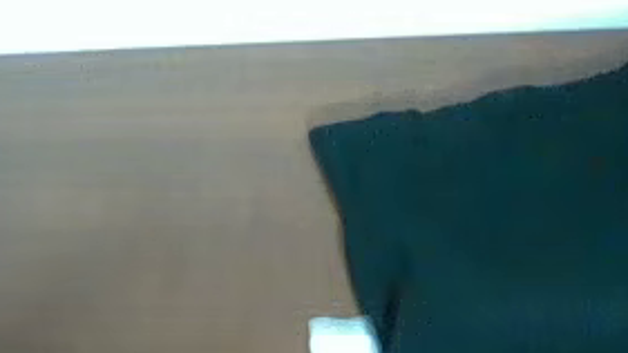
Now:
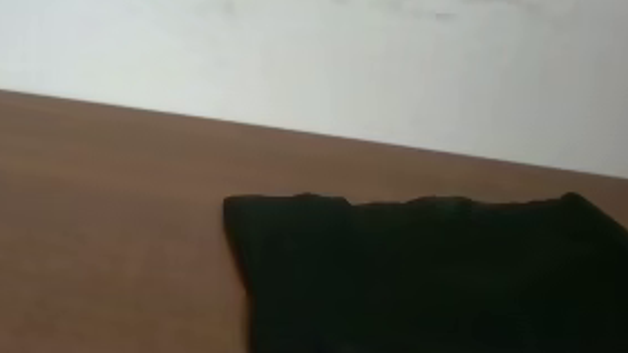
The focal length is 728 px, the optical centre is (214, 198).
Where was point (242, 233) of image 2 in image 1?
[328, 163]
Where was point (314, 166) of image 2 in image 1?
[383, 75]
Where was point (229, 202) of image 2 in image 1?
[312, 133]
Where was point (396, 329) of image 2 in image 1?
[467, 235]
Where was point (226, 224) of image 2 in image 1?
[314, 154]
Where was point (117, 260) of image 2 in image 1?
[227, 205]
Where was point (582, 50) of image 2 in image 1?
out of view
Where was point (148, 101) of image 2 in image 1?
[224, 35]
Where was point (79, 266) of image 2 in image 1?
[198, 217]
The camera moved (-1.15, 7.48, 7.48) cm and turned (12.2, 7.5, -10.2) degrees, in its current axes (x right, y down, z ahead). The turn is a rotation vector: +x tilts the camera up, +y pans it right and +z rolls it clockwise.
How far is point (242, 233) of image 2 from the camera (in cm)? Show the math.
In image 1: (328, 163)
Lens distortion: small
Corrected for the turn = (328, 163) rotated by (-12.2, -7.5, 10.2) degrees = (223, 330)
Shift in y = 330 - 233 = 97 px
Pixels from centre = 330 - 198 = 132 px
Depth = (focal length · move down - pixels from centre · move ahead) / shift = (728 · 7.48 - 132 · 7.48) / 97 = (5445.44 - 987.36) / 97 = 4458.08 / 97 = 46.0 cm
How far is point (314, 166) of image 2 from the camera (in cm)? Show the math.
In image 1: (383, 75)
Lens distortion: small
Corrected for the turn = (383, 75) rotated by (-12.2, -7.5, 10.2) degrees = (289, 254)
Shift in y = 254 - 166 = 88 px
Pixels from centre = 254 - 198 = 56 px
Depth = (focal length · move down - pixels from centre · move ahead) / shift = (728 · 7.48 - 56 · 7.48) / 88 = (5445.44 - 418.88) / 88 = 5026.56 / 88 = 57.1 cm
